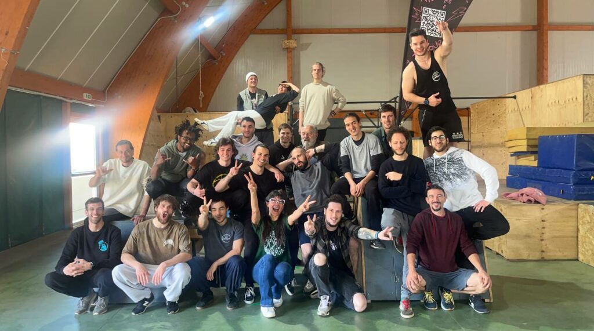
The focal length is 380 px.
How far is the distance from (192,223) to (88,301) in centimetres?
102

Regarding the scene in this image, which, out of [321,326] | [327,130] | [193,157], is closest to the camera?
[321,326]

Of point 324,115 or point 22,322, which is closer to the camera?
point 22,322

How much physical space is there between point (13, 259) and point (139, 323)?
2.69 metres

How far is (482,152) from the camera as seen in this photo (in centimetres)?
920

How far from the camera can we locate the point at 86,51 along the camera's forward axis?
218 inches

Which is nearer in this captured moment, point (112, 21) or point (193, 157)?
point (193, 157)

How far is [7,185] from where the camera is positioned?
4.98 meters

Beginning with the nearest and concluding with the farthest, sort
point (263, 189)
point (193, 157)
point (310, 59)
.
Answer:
point (263, 189), point (193, 157), point (310, 59)

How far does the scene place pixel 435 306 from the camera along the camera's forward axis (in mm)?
2982

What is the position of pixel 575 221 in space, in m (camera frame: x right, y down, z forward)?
(3.01, 0.61, 4.15)

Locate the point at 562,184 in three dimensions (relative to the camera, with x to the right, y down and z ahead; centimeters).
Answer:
(313, 23, 452)

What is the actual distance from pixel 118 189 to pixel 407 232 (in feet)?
9.03

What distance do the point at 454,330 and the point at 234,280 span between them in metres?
1.67

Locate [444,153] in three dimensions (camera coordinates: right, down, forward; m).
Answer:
(1.22, -0.10, 3.19)

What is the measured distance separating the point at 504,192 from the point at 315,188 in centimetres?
303

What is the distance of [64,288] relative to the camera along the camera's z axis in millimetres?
2941

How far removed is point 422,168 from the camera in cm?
315

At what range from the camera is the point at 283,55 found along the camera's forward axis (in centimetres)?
1060

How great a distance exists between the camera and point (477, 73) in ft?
35.0

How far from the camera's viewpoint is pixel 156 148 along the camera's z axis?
7.62 metres

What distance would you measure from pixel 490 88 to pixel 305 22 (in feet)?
17.8
